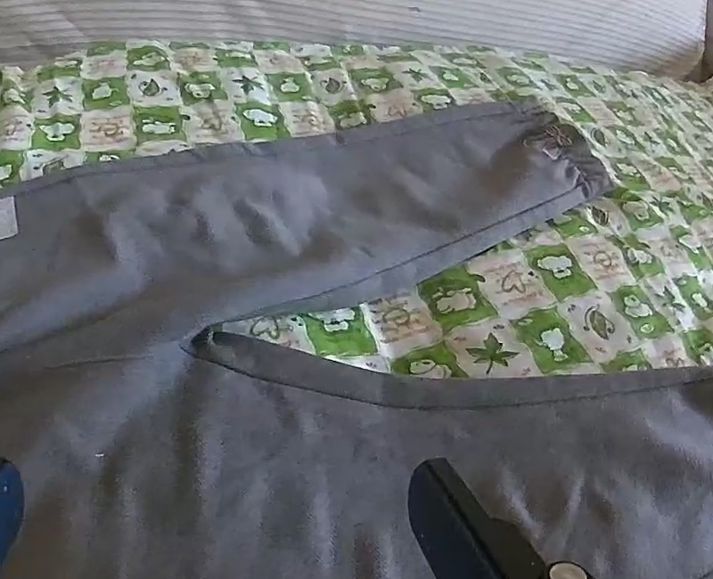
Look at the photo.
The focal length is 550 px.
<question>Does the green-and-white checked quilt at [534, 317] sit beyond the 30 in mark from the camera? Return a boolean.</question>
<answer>false</answer>
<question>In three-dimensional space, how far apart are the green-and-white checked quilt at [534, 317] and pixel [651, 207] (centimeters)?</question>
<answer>19.2 cm</answer>
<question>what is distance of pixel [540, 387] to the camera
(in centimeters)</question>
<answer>27.7 cm</answer>
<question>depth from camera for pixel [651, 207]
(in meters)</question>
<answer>0.410 m</answer>
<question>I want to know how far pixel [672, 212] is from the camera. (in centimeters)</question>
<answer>41.4 cm</answer>
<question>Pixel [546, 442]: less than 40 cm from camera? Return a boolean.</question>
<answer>true</answer>
